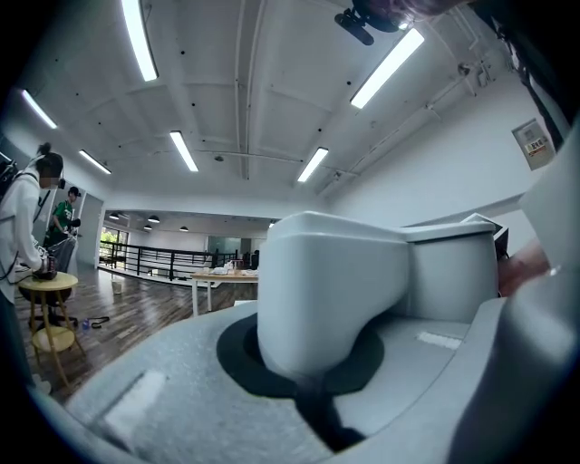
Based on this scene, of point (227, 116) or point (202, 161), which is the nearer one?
point (227, 116)

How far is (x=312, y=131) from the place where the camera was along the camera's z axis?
7.937ft

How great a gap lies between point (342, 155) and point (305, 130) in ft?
3.578

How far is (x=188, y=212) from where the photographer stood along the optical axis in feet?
11.609

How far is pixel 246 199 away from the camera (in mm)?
4092

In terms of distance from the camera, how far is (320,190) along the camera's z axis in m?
4.551

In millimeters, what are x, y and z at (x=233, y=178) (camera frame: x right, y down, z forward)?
(-1861, -1639, 4041)

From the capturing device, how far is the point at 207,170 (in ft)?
11.999

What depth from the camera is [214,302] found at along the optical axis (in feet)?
7.731

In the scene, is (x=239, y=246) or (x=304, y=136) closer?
(x=304, y=136)

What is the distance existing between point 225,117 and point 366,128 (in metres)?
2.750

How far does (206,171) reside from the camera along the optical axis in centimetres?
368.9

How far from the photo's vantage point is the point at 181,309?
5.844 ft

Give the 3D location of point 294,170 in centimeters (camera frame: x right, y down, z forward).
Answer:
(9.7, -167.4, 374.0)

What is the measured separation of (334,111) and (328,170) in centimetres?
180.6

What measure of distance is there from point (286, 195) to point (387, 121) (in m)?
3.383

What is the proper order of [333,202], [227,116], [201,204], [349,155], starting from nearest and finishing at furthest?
[227,116]
[349,155]
[201,204]
[333,202]
